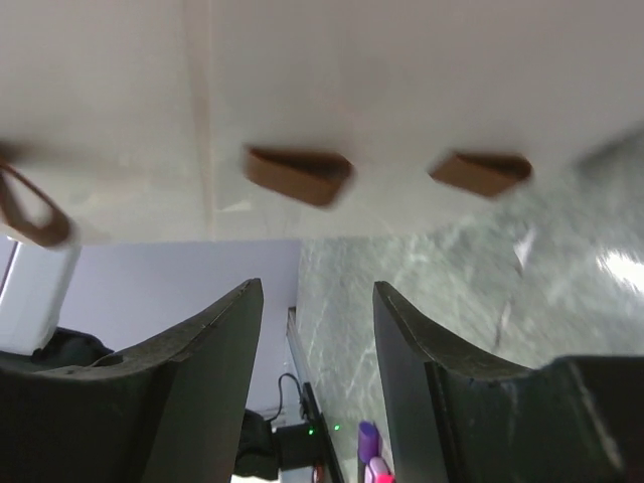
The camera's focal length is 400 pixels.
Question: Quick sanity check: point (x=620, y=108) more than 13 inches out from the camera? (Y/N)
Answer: N

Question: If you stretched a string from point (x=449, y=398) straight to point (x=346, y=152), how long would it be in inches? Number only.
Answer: 4.1

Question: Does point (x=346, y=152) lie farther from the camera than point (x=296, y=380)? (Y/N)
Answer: N

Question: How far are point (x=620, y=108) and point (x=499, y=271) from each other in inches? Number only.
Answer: 4.2

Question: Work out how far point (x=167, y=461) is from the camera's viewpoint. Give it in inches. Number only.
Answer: 2.8

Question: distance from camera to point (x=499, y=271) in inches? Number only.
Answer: 8.6

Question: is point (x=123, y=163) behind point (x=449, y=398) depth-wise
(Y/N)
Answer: Y

